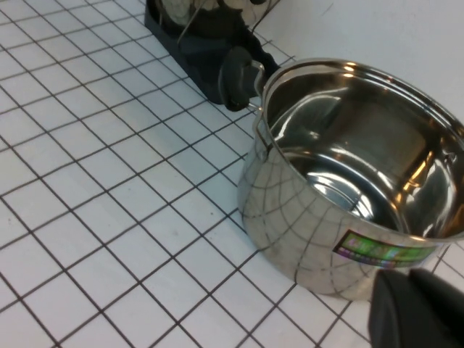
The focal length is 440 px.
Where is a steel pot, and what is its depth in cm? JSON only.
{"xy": [351, 184], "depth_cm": 52.0}
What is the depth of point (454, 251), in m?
0.524
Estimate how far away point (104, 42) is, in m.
0.586
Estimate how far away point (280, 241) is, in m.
0.398
